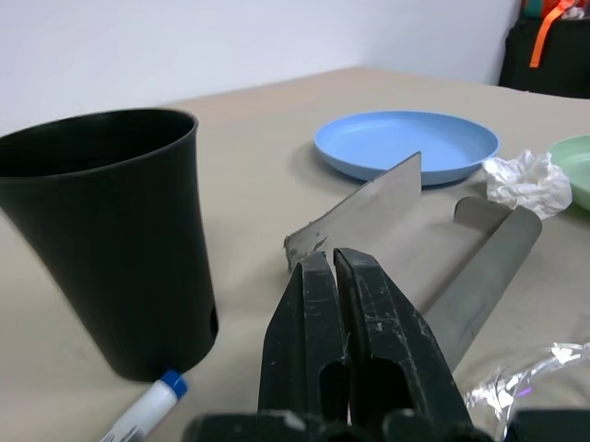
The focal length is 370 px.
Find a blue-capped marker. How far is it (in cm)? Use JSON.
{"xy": [140, 419], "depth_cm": 14.4}
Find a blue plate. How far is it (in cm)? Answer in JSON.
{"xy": [361, 145], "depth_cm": 39.8}
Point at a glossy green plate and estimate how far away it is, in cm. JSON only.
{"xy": [570, 152], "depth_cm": 33.8}
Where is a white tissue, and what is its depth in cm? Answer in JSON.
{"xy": [527, 181], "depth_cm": 27.0}
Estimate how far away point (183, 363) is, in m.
0.170
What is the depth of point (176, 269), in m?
0.144
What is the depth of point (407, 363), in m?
0.061
